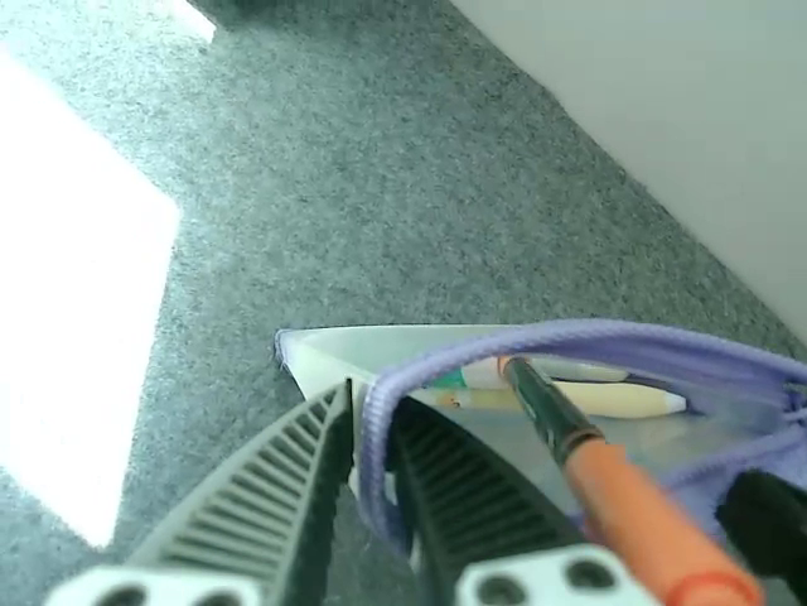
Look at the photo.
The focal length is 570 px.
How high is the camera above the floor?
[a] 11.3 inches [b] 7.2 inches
a
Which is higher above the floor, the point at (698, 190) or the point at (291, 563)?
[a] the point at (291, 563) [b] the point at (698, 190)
a
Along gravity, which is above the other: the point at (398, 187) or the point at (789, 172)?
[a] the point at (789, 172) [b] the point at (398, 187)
a
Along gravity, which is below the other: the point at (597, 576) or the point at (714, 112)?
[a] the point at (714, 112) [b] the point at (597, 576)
a
